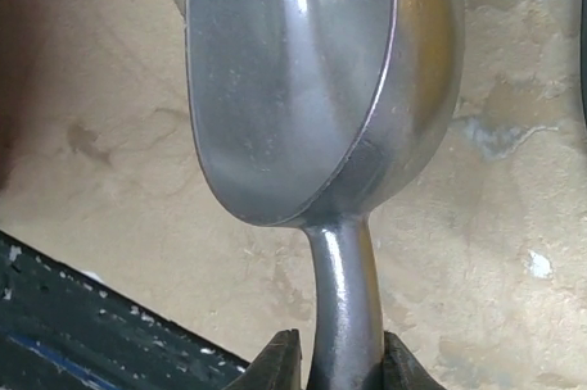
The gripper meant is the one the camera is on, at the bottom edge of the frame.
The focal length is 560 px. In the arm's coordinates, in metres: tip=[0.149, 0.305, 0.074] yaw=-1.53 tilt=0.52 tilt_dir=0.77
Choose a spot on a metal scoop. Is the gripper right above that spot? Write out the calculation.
Metal scoop: pixel (325, 40)
Going straight down, the gripper lands at: (407, 276)
Offset right in the image ≈ 0.003 m
Offset up in the image ≈ 0.083 m
Image right, in the arm's axes = (cos(yaw), sin(yaw)) = (cos(-1.53), sin(-1.53)) = (0.041, -0.999)
Image up, in the arm's axes = (-sin(yaw), cos(yaw)) = (0.999, 0.041)
Move = offset right · image right + offset up · image up = 0.003 · (0.041, -0.999) + 0.083 · (0.999, 0.041) = (0.083, 0.000) m
New position = tip + move = (0.149, 0.305) + (0.083, 0.000) = (0.232, 0.305) m
Length of the move = √(0.083² + 0.000²) = 0.083 m
Lined up (within 0.02 m)? 0.083 ≥ 0.02, so no
